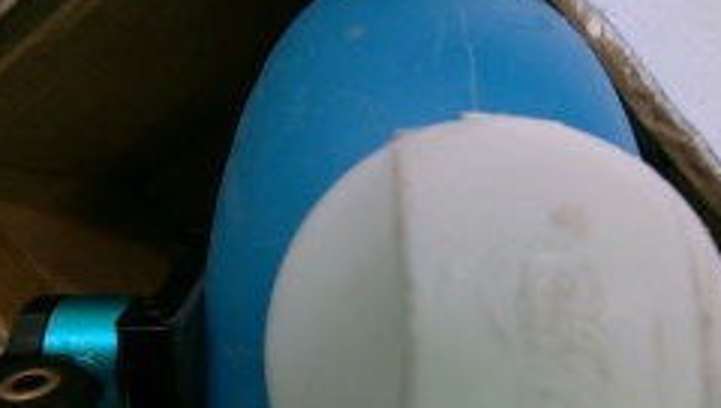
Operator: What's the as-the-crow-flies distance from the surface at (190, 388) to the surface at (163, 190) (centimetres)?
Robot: ~17.5 cm
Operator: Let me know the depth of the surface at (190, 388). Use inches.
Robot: 3.2 in, roughly.
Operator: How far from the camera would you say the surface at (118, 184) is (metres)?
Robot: It's roughly 0.220 m from the lens.
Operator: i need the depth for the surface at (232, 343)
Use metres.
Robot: It's roughly 0.080 m from the lens.
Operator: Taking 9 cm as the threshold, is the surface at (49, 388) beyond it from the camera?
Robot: no
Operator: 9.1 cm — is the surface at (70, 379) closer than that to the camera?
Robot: yes
